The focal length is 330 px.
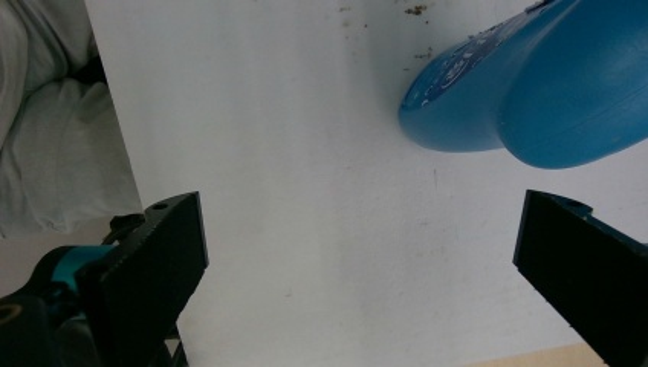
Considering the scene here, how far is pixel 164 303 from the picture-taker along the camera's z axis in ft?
0.25

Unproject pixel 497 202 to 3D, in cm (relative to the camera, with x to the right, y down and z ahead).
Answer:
(14.7, 1.5, 27.7)

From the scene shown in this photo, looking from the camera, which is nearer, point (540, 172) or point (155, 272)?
point (155, 272)

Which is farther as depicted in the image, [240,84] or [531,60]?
[240,84]

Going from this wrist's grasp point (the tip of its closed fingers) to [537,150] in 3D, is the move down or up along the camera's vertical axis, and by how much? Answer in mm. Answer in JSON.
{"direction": "up", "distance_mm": 20}

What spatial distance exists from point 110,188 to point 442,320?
1.209 feet

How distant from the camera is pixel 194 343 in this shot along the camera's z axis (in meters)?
0.28

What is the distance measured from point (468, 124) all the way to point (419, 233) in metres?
0.14

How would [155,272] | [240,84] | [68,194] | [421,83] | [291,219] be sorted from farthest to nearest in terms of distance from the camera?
[68,194] > [291,219] > [240,84] > [421,83] > [155,272]

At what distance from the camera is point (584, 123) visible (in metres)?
0.10

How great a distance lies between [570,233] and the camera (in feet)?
0.25

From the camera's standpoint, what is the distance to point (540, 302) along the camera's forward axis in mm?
296

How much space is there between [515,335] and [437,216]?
0.14 meters

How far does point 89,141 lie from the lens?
14.23 inches

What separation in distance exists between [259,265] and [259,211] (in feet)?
0.15

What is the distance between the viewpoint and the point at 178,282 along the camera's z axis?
8.4 centimetres

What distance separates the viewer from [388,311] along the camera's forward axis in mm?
290

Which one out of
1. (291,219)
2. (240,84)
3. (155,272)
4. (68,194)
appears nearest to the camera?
(155,272)

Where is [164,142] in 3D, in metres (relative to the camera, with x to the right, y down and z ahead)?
(-0.122, -0.032, 0.254)

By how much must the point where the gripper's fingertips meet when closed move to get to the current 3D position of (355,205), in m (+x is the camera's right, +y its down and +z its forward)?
(0.018, 0.009, 0.159)

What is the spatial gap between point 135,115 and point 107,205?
18.0 cm

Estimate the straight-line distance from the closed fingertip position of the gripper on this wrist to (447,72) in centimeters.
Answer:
12.4

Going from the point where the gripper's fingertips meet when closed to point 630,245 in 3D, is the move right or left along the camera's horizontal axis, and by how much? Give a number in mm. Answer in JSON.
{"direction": "right", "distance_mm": 51}

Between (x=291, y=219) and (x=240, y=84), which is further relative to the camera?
(x=291, y=219)

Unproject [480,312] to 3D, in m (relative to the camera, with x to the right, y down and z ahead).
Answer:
(0.141, 0.115, 0.295)

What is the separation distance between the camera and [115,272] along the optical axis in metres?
0.06

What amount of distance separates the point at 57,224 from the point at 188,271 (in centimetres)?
38.7
